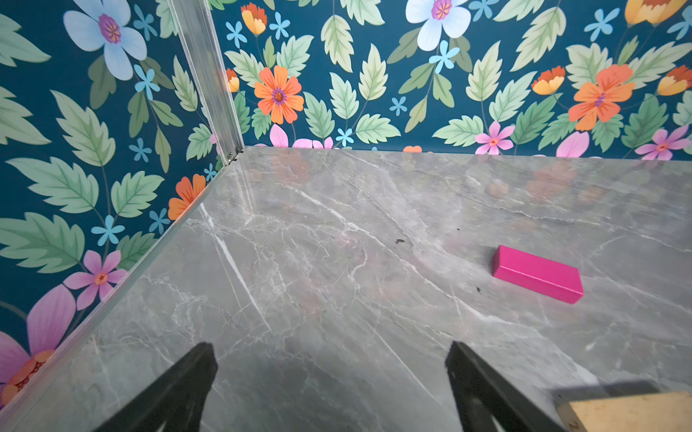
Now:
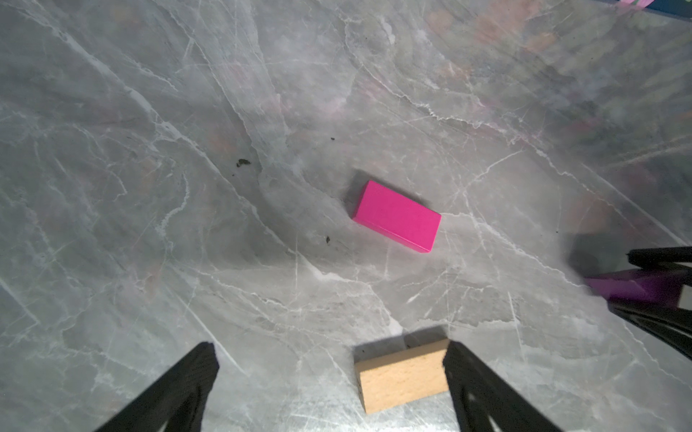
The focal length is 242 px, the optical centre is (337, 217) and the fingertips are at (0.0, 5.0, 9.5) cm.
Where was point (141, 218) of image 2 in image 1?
[338, 269]
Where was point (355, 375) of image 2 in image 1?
[562, 419]
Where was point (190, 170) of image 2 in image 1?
[366, 245]
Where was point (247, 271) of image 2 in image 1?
[417, 308]
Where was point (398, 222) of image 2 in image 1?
[542, 271]
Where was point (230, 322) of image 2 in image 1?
[412, 347]
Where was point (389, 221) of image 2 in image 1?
[533, 271]
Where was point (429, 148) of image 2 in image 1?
[537, 234]
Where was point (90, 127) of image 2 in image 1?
[310, 225]
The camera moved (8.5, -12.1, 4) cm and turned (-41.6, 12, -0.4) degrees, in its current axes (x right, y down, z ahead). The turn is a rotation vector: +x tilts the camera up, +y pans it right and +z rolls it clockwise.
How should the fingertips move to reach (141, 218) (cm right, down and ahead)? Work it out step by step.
Same point in image 1: (338, 269)
Lens distortion: small
Corrected for the turn = (338, 269) rotated by (41.6, -12, 0.4) degrees = (281, 78)
Shift in x = 281 - 141 = 140 px
Pixels from centre = 281 - 337 = -56 px
Depth = (focal length * move right - pixels from centre * move ahead) / shift = (242 * 8.5 - (-56) * 4) / 140 = (2057 - (-224)) / 140 = 2281 / 140 = 16.3 cm
Right of the camera = (x - centre x) * depth / focal length = (141 - 337) * 16.3 / 242 = -13.2 cm
Down from the camera = (y - centre y) * depth / focal length = (218 - 217) * 16.3 / 242 = 0.1 cm
From the fingertips = (right, down, depth) - fingertips = (-13.2, 0.1, 16.3) - (0.0, 5.0, 9.5) = (-13.2, -4.9, 6.8) cm
Between the fingers? no
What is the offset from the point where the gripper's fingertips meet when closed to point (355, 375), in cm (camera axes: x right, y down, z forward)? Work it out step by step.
Same point in image 1: (562, 419)
Lens distortion: small
Corrected for the turn = (562, 419) rotated by (41.6, -12, 0.4) degrees = (446, 201)
Shift in y = 201 - 375 = -174 px
Pixels from centre = 201 - 217 = -16 px
Depth = (focal length * move down - pixels from centre * move ahead) / shift = (242 * (-12.1) - (-16) * 4) / (-174) = (-2928.2 - (-64)) / (-174) = -2864.2 / (-174) = 16.5 cm
Right of the camera: about 1.2 cm
Down from the camera: about 10.1 cm
From the fingertips = (right, down, depth) - fingertips = (1.2, 10.1, 16.5) - (0.0, 5.0, 9.5) = (1.2, 5.1, 7.0) cm
Between the fingers? no
